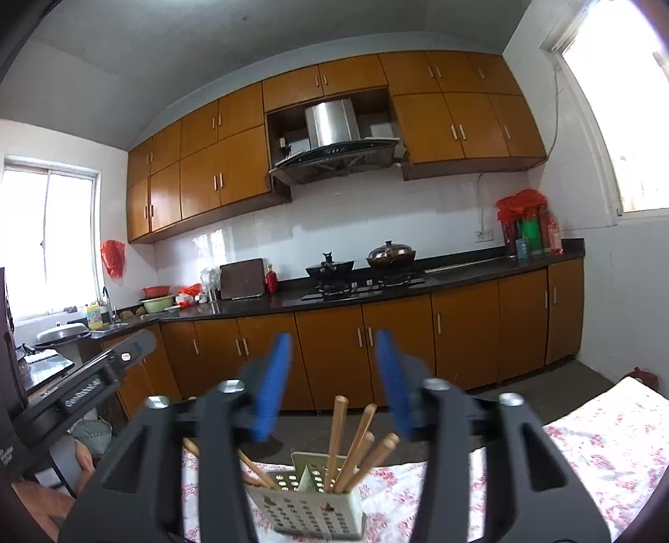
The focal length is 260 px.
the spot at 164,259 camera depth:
7.2 feet
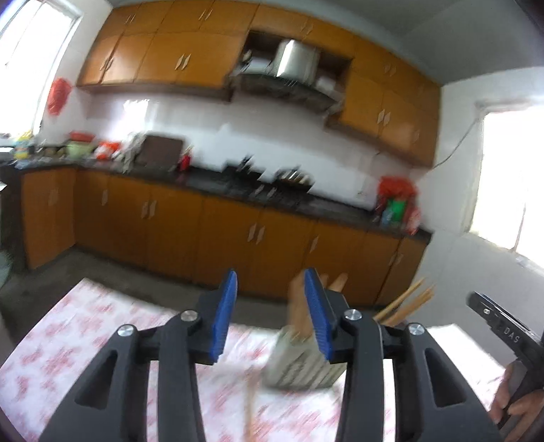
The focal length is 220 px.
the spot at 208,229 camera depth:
4.5 feet
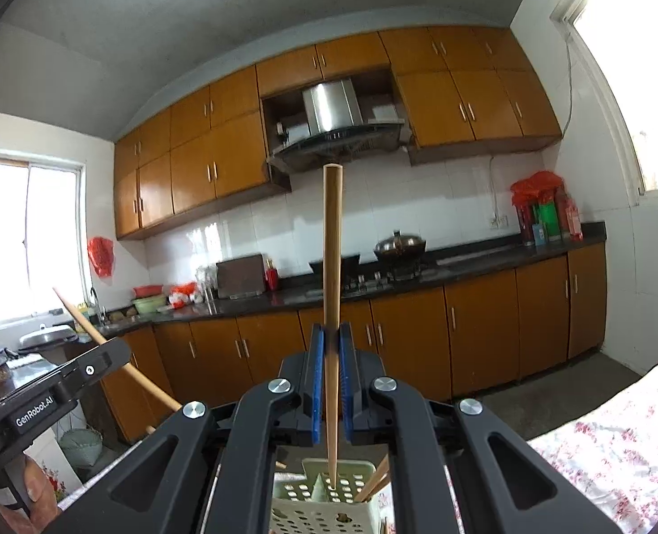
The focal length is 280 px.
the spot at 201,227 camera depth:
6.9 feet
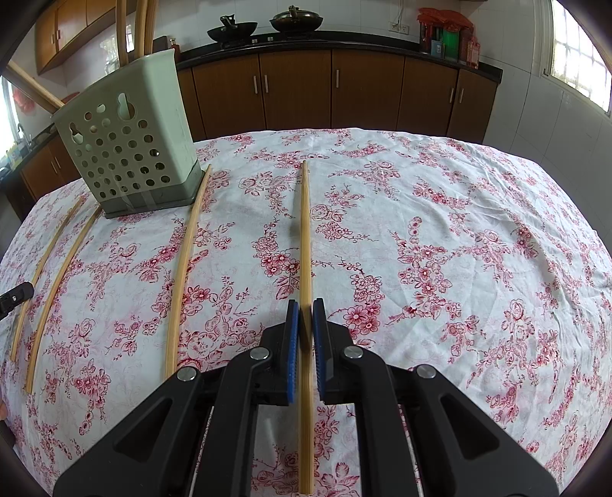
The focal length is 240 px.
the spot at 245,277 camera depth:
0.5 feet
